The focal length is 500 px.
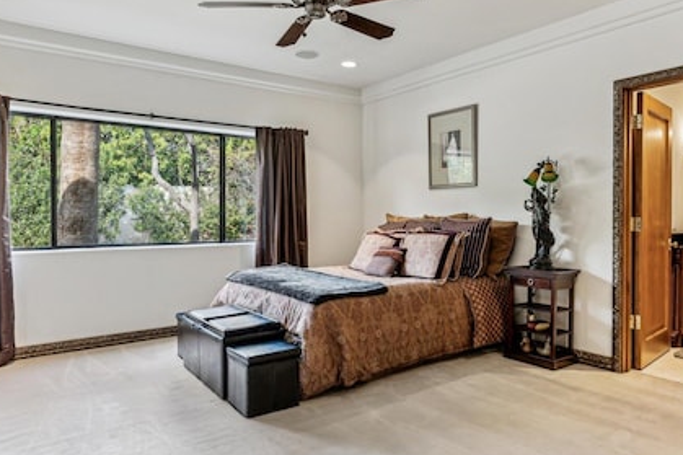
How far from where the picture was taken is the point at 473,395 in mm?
3175

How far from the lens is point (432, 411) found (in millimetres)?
2924

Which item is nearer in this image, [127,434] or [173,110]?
[127,434]

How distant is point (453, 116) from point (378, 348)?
261 centimetres

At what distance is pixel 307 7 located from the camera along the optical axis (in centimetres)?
290

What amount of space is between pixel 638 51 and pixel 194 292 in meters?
4.39

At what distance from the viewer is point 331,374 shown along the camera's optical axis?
3249mm

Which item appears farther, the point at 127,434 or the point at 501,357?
the point at 501,357

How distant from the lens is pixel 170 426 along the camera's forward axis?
2832 mm

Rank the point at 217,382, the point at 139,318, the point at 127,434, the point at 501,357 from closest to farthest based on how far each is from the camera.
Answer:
the point at 127,434
the point at 217,382
the point at 501,357
the point at 139,318

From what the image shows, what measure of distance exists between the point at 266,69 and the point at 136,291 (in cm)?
260

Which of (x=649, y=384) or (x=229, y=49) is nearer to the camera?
(x=649, y=384)

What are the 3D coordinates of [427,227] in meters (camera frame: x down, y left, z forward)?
(0.00, -0.83, 4.72)

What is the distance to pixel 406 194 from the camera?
5.63m

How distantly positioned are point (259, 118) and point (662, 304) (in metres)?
4.27

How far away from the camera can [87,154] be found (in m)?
4.72

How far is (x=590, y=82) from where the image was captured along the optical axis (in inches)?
149

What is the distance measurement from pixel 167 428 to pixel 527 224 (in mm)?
3211

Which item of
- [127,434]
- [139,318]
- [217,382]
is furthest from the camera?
[139,318]

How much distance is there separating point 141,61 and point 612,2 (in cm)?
398

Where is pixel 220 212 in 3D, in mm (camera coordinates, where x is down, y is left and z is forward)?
(-154, 1275, 5413)

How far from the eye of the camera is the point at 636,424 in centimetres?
266

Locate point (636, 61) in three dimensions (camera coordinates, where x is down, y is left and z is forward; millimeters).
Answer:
(-1193, -2123, 3498)
